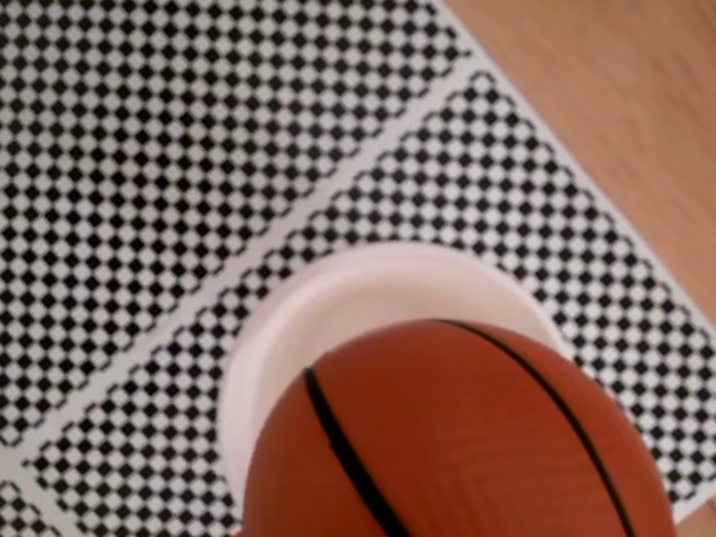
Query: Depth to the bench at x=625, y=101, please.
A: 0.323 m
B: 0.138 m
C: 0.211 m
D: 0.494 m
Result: C
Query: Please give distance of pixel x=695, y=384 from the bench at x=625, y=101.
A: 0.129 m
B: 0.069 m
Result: A
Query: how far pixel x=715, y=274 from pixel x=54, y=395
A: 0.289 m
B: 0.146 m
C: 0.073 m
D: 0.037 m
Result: A
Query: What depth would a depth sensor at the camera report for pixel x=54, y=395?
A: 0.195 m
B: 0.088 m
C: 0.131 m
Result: A
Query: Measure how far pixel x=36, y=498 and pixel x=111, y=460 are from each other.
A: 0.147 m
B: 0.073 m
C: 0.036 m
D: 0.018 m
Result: C
